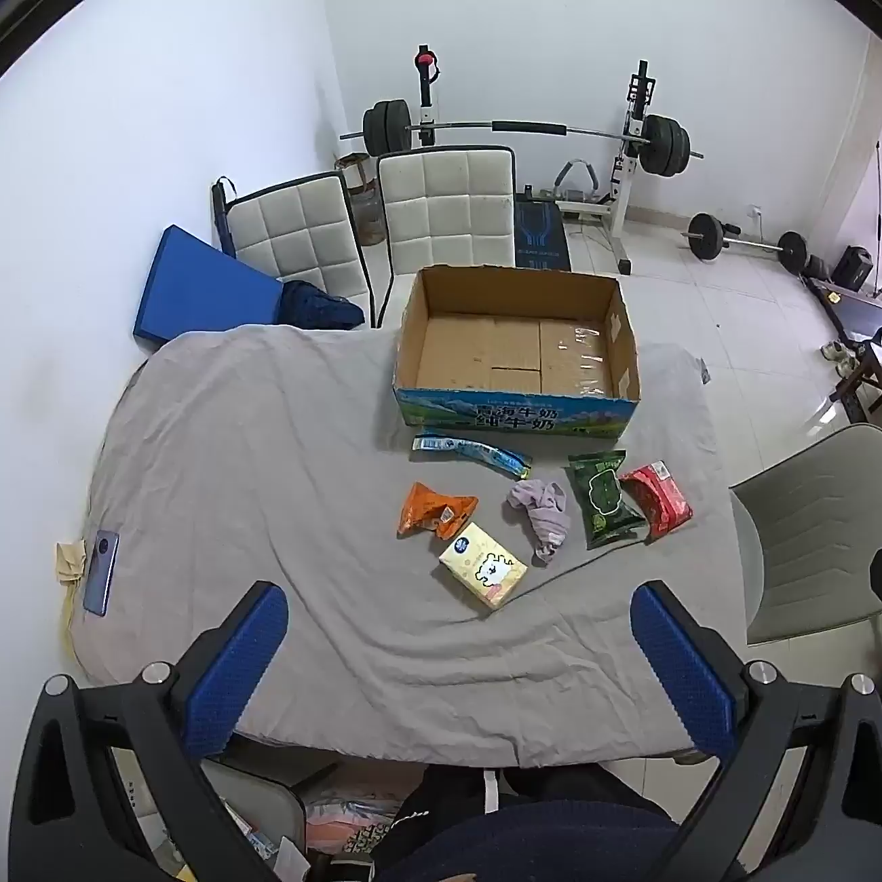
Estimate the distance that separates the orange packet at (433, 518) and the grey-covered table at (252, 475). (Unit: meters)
0.266 meters

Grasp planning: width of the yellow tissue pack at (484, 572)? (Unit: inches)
2.5 inches

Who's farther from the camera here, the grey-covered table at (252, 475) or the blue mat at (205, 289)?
the blue mat

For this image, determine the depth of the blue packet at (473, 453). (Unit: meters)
0.533 meters

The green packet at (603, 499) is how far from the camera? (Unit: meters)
0.498 meters

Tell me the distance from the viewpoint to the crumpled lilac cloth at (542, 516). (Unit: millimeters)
489 millimeters

